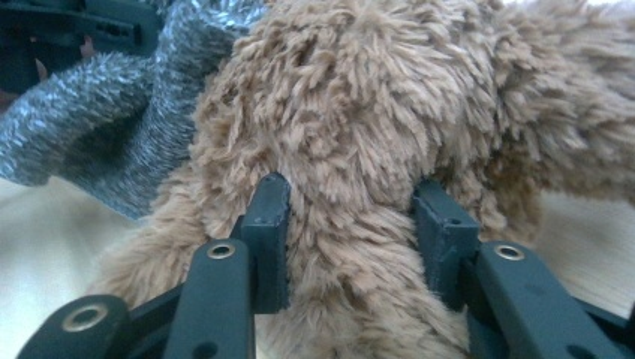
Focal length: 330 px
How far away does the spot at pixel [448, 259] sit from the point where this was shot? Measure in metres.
0.071 metres
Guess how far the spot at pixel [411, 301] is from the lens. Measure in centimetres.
7.3 centimetres
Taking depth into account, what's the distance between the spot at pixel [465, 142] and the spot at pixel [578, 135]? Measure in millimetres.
25 millimetres
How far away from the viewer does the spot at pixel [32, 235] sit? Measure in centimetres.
22.1 centimetres
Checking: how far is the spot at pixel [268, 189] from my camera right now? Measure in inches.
3.2 inches
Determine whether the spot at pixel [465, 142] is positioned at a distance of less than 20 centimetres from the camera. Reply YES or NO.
YES
